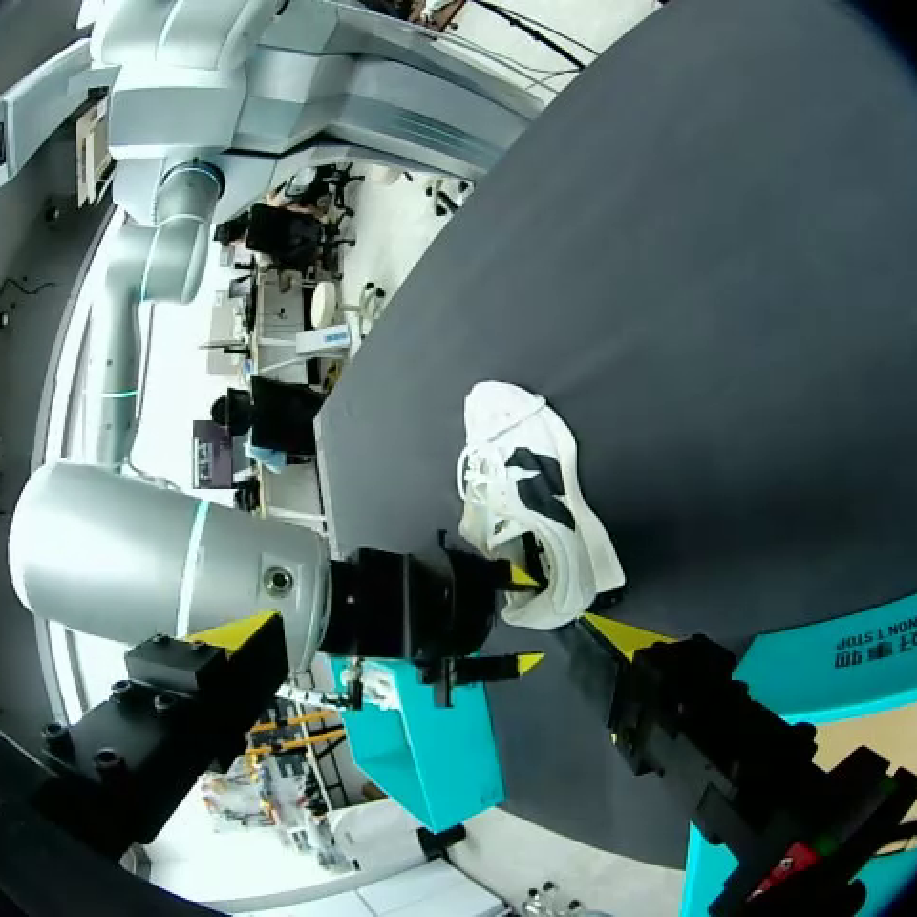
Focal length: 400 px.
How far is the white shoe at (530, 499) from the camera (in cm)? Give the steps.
Actual span ≈ 12.8 cm
Edge pixels: (461, 525), (578, 483)
Apparent span = √((578 − 461)² + (525 − 483)²) = 124 px
Distance = focal length × actual span ÷ apparent span = 400 × 12.8 ÷ 124 = 41.3 cm
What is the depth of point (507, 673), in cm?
29.8
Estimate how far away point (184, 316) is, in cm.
323.1
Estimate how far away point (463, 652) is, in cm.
21.2
